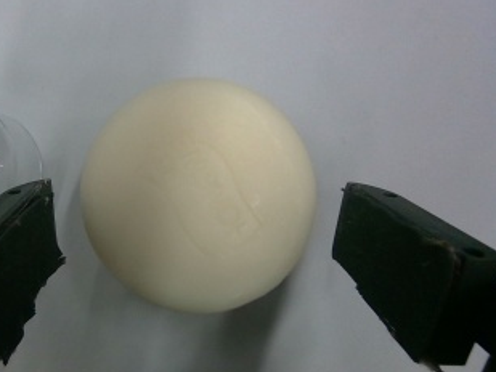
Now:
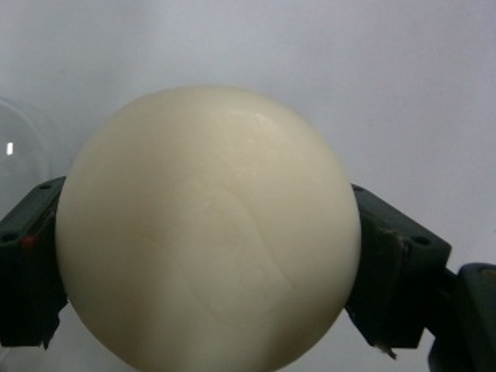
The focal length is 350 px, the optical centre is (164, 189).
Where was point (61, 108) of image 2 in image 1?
[36, 114]
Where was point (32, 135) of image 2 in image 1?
[5, 141]
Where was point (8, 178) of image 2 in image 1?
out of view
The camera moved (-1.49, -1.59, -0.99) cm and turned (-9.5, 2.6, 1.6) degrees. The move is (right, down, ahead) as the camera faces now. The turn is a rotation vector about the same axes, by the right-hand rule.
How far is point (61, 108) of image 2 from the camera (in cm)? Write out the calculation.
Same point in image 1: (36, 114)
Lens distortion: small
With the camera's turn undone = (36, 114) rotated by (9.5, -2.6, -1.6) degrees = (7, 53)
Parallax in y = 53 − 108 = -55 px
Pixels from centre = 53 − 189 = -136 px
Depth = (focal length × move down − pixels from centre × move ahead) ÷ parallax = (350 × (-1.59) − (-136) × (-0.99)) ÷ (-55) = (-556.5 − 134.64) ÷ (-55) = -691.14 ÷ (-55) = 12.6 cm
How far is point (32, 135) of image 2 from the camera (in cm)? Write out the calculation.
Same point in image 1: (5, 141)
Lens distortion: small
With the camera's turn undone = (5, 141) rotated by (9.5, -2.6, -1.6) degrees = (-23, 83)
Parallax in x = -23 − 32 = -55 px
Pixels from centre = -23 − 164 = -187 px
Depth = (focal length × move right − pixels from centre × move ahead) ÷ parallax = (350 × (-1.49) − (-187) × (-0.99)) ÷ (-55) = (-521.5 − 185.13) ÷ (-55) = -706.63 ÷ (-55) = 12.8 cm
